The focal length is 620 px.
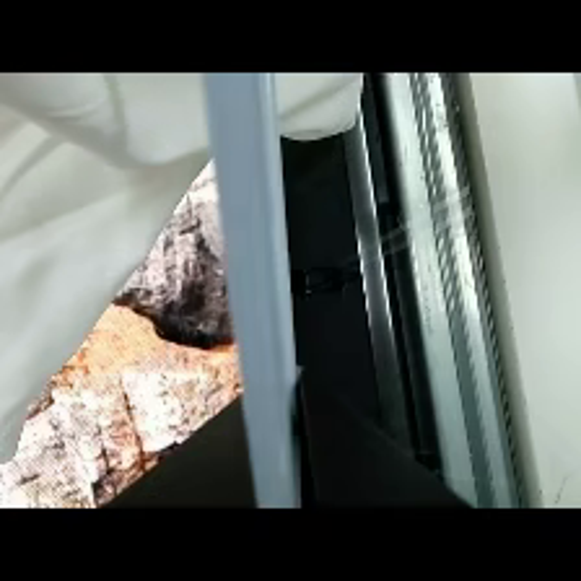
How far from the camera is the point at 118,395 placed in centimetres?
27.3

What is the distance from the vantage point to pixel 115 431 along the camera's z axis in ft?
0.89

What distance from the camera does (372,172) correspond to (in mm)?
313

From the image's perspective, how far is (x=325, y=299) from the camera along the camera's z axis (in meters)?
0.31

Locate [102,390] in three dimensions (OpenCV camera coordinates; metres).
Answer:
(-0.074, 0.039, 0.272)

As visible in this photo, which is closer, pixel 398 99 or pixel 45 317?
pixel 45 317

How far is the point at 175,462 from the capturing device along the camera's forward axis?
7.6 cm

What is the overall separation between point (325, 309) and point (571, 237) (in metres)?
0.13

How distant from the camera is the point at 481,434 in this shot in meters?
0.31

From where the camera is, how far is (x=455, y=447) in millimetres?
312

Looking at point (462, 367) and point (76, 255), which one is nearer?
point (76, 255)

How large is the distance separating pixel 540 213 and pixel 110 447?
9.26 inches

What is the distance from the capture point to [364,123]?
0.31m

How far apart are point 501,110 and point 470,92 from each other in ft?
0.06

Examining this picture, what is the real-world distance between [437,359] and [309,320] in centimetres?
6.8

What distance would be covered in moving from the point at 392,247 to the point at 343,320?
0.04m

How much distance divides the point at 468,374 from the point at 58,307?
204 mm

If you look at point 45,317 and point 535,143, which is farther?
point 535,143

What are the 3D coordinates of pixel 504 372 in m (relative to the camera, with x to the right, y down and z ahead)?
(0.118, 0.036, 0.315)

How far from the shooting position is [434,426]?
0.31 meters

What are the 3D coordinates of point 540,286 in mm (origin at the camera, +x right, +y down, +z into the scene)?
(134, -7, 310)
